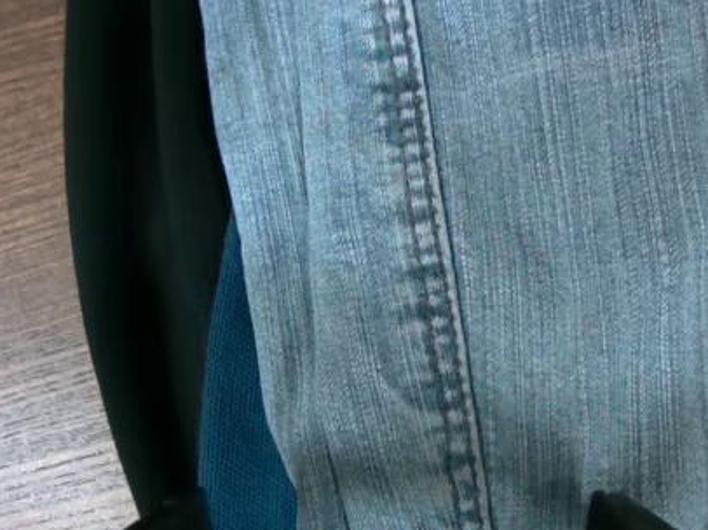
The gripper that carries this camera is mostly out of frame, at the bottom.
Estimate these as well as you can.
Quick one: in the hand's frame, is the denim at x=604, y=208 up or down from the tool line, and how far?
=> Up 46 millimeters.
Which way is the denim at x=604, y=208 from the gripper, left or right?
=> Right.
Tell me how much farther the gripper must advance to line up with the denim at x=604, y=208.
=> 28 millimeters.
